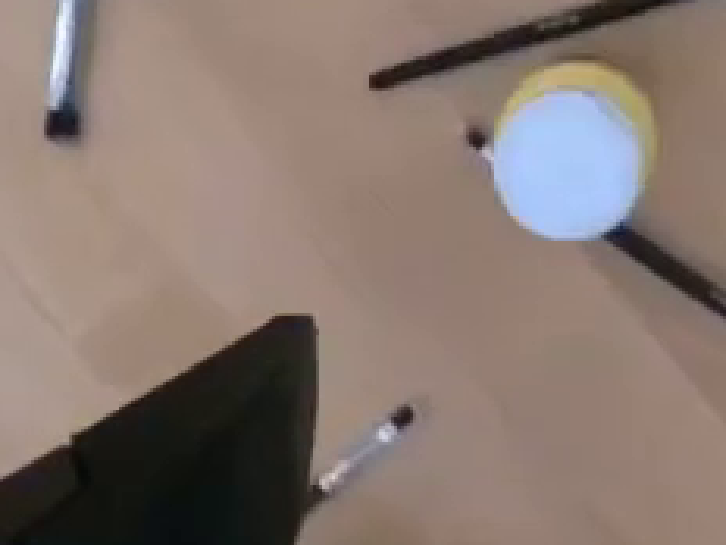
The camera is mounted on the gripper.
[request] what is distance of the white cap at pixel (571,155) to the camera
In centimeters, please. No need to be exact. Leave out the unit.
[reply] 18
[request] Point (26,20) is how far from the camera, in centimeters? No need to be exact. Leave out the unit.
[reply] 31
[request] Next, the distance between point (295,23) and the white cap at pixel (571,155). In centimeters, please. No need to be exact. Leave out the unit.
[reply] 13
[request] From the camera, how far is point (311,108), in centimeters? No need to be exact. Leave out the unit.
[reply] 29
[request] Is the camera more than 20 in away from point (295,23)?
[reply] No
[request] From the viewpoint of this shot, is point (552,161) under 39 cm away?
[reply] Yes
